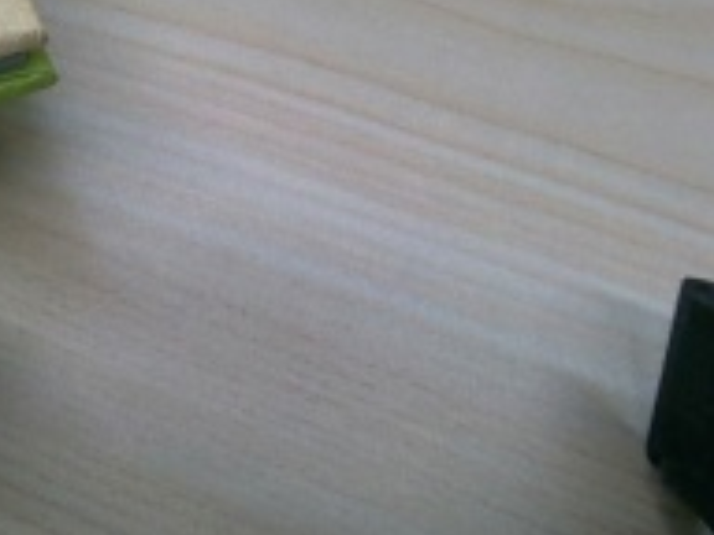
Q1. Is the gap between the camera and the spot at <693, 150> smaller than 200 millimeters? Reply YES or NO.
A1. YES

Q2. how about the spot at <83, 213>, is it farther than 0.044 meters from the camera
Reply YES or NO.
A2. YES

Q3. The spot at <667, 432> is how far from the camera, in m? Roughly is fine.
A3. Maybe 0.09 meters.

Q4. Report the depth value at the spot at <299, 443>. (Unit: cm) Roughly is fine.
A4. 10 centimeters.

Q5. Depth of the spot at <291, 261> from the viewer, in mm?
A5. Roughly 108 millimeters.

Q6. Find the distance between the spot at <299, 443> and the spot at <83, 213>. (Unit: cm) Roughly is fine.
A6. Around 4 centimeters, point to point.

